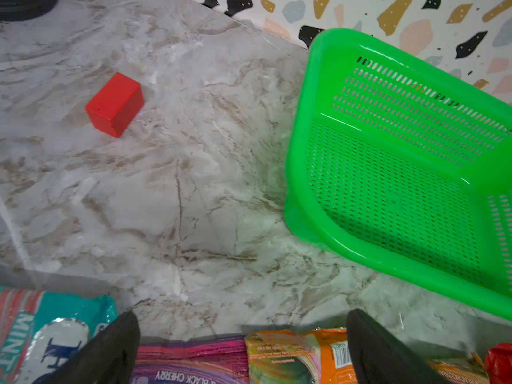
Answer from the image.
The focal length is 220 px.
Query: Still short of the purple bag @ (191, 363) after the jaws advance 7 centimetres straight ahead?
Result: no
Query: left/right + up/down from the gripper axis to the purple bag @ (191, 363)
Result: 4.1 centimetres to the left, 10.0 centimetres down
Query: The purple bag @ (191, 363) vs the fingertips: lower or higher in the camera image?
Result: lower
